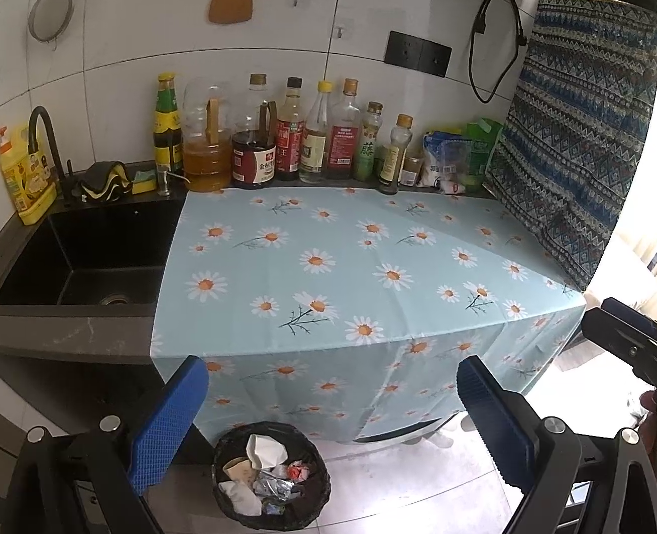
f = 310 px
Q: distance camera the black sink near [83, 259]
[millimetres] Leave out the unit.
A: 638
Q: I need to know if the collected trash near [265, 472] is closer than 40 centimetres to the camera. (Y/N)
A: N
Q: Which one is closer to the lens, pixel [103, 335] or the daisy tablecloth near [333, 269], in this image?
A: pixel [103, 335]
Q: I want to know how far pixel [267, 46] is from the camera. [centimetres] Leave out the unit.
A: 55.3
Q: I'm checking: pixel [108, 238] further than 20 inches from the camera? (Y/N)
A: Y
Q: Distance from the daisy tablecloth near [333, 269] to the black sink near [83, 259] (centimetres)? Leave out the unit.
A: 67.5
